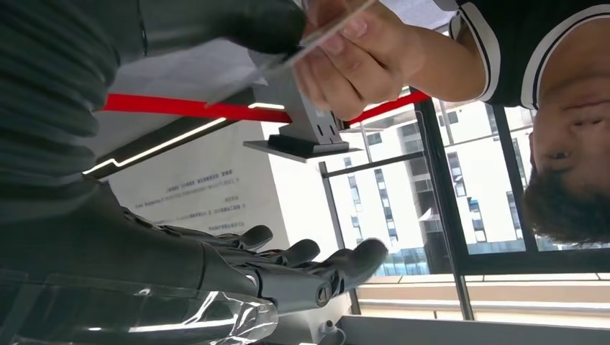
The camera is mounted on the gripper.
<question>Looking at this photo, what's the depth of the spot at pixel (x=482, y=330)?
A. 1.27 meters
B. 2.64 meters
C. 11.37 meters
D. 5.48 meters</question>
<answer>B. 2.64 meters</answer>
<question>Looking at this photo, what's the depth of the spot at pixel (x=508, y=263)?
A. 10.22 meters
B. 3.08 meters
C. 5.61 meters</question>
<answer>B. 3.08 meters</answer>
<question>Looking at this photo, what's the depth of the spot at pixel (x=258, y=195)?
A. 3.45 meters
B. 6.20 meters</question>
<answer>A. 3.45 meters</answer>
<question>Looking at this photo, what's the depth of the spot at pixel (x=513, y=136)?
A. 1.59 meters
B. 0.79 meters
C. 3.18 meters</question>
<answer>C. 3.18 meters</answer>
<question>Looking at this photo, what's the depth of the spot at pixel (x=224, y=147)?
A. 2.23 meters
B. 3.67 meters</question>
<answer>B. 3.67 meters</answer>
